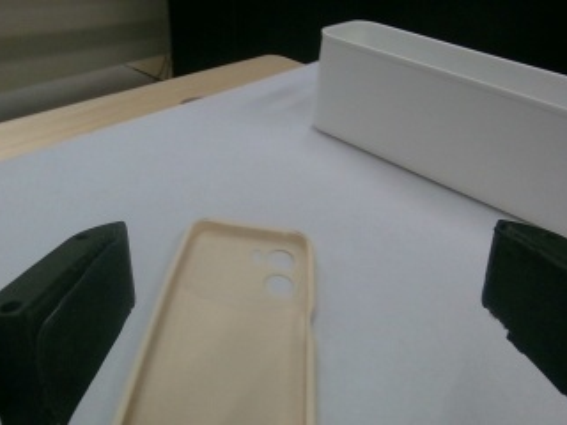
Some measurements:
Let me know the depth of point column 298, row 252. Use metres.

Around 0.255 meters.

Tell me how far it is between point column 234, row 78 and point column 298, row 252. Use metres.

Around 0.344 meters.

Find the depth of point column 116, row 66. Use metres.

Around 1.555 meters.

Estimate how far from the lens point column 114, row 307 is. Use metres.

Around 0.080 meters.

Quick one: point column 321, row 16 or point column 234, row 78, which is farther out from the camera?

Point column 321, row 16.

